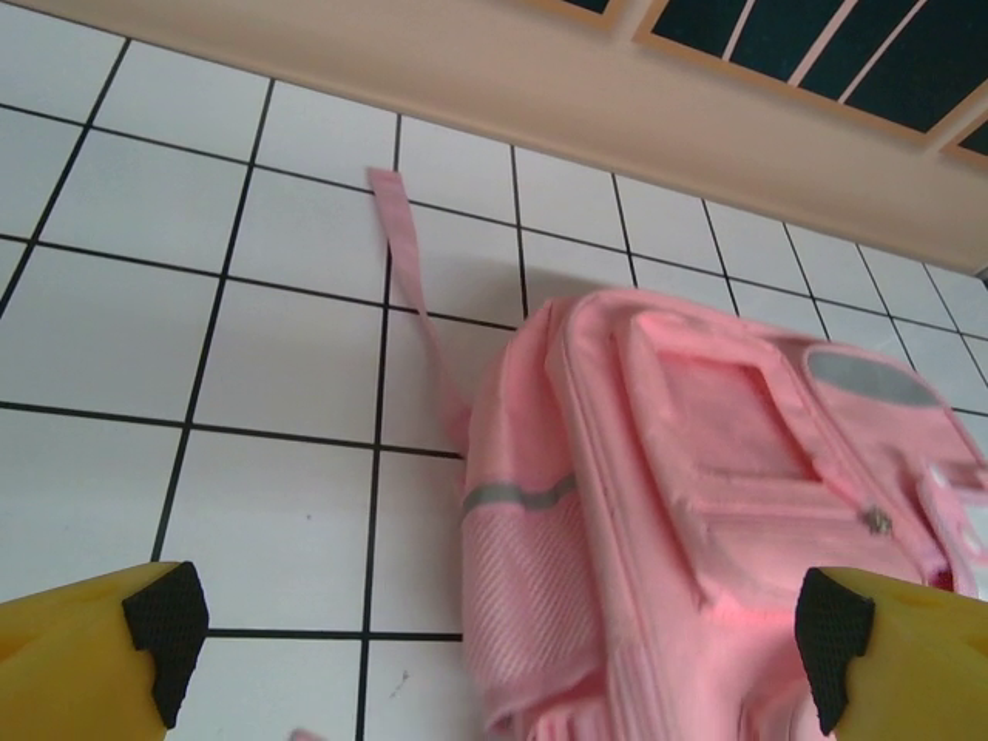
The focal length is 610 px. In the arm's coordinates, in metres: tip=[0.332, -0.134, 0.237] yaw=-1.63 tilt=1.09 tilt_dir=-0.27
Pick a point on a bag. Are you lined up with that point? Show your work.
Bag: pixel (670, 454)
Going straight down, the gripper lands at: (310, 716)
Offset right in the picture ≈ 0.138 m
Offset up in the picture ≈ 0.106 m
Picture right, in the arm's axes = (cos(yaw), sin(yaw)) = (cos(-1.63), sin(-1.63)) = (-0.059, -0.998)
Picture up, in the arm's axes = (-sin(yaw), cos(yaw)) = (0.998, -0.059)
Move = offset right * picture right + offset up * picture up = 0.138 * (-0.059, -0.998) + 0.106 * (0.998, -0.059) = (0.098, -0.144) m
New position = tip + move = (0.332, -0.134) + (0.098, -0.144) = (0.430, -0.278) m
Distance to move = sqrt(0.098^2 + (-0.144)^2) = 0.174 m
Lined up (within 0.02 m)? 0.174 >= 0.02, so no
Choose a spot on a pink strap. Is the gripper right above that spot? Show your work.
Pink strap: pixel (389, 189)
Going straight down, the gripper lands at: (310, 716)
Offset right in the picture ≈ 0.002 m
Offset up in the picture ≈ 0.342 m
Picture right, in the arm's axes = (cos(yaw), sin(yaw)) = (cos(-1.63), sin(-1.63)) = (-0.059, -0.998)
Picture up, in the arm's axes = (-sin(yaw), cos(yaw)) = (0.998, -0.059)
Move = offset right * picture right + offset up * picture up = 0.002 * (-0.059, -0.998) + 0.342 * (0.998, -0.059) = (0.341, -0.022) m
New position = tip + move = (0.332, -0.134) + (0.341, -0.022) = (0.673, -0.156) m
Distance to move = sqrt(0.341^2 + (-0.022)^2) = 0.342 m
Lined up (within 0.02 m)? 0.342 >= 0.02, so no
